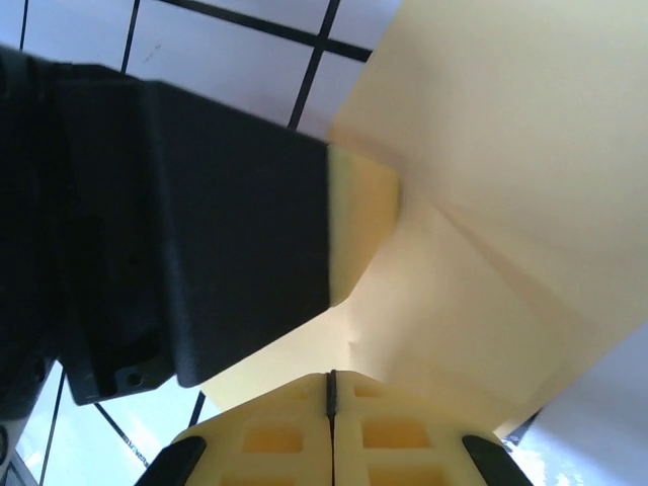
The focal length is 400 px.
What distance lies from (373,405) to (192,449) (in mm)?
32

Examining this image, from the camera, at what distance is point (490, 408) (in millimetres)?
107

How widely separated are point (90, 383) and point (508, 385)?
0.099 metres

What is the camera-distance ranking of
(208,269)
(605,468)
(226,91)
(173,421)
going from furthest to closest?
(173,421), (226,91), (605,468), (208,269)

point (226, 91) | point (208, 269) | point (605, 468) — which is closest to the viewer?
point (208, 269)

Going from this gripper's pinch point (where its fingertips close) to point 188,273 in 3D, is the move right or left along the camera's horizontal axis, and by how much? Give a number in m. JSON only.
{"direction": "left", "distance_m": 0.026}

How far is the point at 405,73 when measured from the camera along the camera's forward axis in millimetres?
112

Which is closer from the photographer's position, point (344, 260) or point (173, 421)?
point (344, 260)

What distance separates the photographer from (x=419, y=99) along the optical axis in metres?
0.110

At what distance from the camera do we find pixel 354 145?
0.122m

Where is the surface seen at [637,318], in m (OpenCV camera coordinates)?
(0.070, 0.016, 0.089)

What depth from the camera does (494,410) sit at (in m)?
0.106

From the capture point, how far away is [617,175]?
89 mm

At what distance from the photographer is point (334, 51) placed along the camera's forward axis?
0.403ft

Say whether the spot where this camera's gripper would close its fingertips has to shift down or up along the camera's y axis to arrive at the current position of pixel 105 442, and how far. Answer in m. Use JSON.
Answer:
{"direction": "down", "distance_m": 0.070}

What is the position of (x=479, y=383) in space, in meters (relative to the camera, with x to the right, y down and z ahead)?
(0.042, 0.037, 0.107)

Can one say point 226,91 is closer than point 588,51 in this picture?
No

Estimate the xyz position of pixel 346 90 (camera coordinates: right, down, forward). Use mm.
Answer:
(7, -48, 122)

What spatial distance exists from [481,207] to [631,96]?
0.126 feet

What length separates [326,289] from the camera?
3.41 inches

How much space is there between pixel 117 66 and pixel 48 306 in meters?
0.151

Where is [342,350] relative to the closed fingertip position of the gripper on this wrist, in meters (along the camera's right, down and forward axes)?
(0.004, -0.001, 0.036)

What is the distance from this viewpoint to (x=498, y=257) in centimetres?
10.3

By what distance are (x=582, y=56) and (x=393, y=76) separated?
0.046 meters

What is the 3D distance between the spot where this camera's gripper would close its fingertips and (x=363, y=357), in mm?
34

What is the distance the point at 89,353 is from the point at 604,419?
0.115 metres
